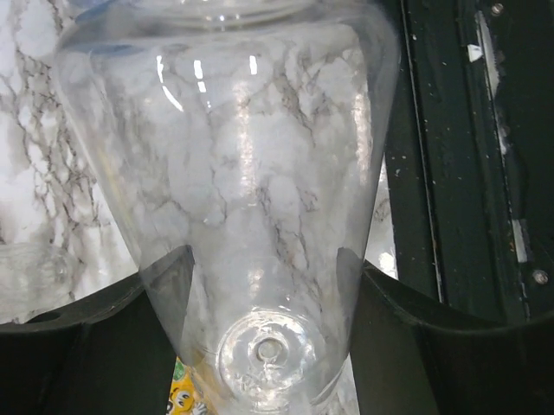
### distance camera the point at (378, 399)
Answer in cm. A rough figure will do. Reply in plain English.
The z-distance from the camera to the point at (378, 399) is 9 centimeters.

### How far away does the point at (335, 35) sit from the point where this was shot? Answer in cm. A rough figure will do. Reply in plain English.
The range from the camera to the point at (335, 35) is 31 centimeters.

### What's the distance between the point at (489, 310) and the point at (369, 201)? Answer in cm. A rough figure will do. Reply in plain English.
The segment joining the point at (489, 310) and the point at (369, 201) has a length of 14 centimeters.

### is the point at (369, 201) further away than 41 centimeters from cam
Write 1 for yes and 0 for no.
0

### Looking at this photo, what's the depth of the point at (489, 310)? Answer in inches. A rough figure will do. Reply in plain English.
From the viewpoint of this photo, the point at (489, 310) is 11 inches away.

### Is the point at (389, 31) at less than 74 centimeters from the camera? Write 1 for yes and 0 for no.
1

